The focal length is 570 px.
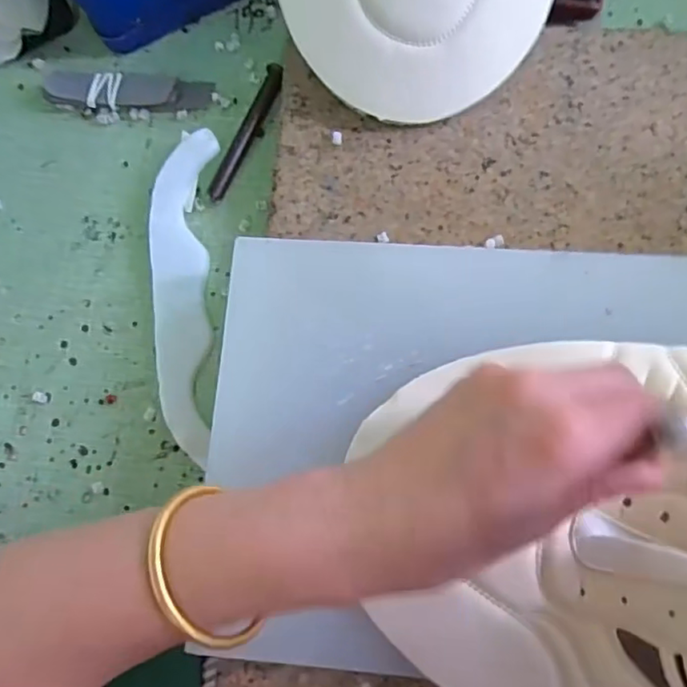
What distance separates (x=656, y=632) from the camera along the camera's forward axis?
0.197 meters

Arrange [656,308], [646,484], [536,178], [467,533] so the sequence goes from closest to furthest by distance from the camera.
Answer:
1. [467,533]
2. [646,484]
3. [656,308]
4. [536,178]

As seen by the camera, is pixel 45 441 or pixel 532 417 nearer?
pixel 532 417

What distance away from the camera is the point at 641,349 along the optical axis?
0.253 meters

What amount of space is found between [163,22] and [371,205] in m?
0.184

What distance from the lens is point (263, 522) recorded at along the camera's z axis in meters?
0.197

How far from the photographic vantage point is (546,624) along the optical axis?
221 mm

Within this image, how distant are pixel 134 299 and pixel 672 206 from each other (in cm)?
30.3

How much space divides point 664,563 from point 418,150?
0.236 m

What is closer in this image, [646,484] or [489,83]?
[646,484]

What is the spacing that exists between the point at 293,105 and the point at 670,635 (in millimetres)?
314

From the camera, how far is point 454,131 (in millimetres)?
322

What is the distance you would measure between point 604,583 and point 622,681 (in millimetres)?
37

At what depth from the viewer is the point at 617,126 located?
31.2 centimetres

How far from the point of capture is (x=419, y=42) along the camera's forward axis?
308 mm

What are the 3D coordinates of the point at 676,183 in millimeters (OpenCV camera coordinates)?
(178, -84, 301)

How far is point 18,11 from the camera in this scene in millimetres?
375

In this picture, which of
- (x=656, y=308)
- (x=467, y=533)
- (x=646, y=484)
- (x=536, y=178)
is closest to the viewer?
(x=467, y=533)

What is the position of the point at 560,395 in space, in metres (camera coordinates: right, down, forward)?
(0.071, 0.017, 0.181)

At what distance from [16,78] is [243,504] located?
32.8 centimetres

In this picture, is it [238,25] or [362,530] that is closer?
[362,530]

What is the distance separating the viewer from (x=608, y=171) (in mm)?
307

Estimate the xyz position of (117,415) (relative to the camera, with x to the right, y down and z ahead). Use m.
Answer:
(-0.128, 0.041, 0.327)
